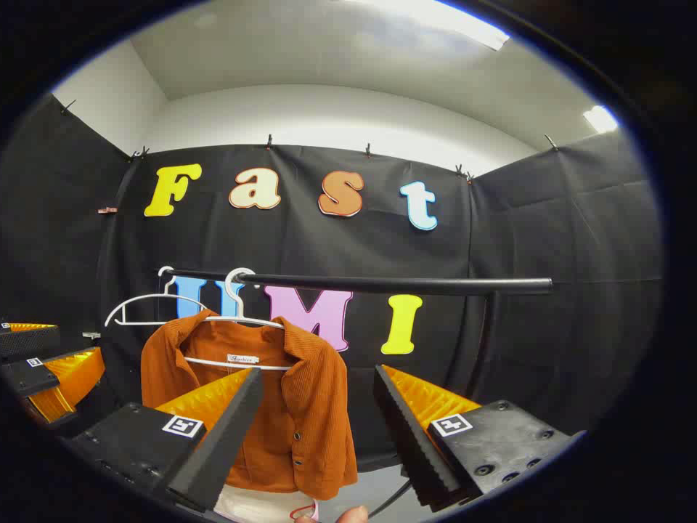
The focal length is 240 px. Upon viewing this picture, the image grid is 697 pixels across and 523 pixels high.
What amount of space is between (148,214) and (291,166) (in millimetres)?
744

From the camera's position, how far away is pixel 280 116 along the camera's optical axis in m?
1.173

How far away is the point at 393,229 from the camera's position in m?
1.057

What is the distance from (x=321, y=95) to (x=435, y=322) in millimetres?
1873

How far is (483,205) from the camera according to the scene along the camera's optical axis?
116.7 centimetres

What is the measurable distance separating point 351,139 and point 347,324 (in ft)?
3.972

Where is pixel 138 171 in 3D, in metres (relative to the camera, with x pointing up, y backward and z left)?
(0.541, -0.709, 1.026)

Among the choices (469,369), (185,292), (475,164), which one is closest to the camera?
(185,292)

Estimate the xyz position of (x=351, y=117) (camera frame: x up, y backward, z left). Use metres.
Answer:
(1.138, -1.329, -0.058)

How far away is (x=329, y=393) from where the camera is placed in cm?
31.9

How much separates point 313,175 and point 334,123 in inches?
24.44

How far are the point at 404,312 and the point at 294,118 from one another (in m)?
1.448

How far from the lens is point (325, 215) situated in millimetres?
1004

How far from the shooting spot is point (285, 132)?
3.793ft

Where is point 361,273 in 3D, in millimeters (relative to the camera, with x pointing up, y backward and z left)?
(-58, -992, -58)

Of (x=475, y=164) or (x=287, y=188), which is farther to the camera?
(x=475, y=164)

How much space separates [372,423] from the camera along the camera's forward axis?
0.914 meters

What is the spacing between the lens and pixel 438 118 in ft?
5.061

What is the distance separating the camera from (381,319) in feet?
3.219

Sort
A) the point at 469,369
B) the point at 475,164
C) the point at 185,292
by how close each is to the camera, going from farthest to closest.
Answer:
the point at 475,164, the point at 469,369, the point at 185,292

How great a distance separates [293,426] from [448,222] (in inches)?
46.53

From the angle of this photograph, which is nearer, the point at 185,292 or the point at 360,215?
the point at 185,292
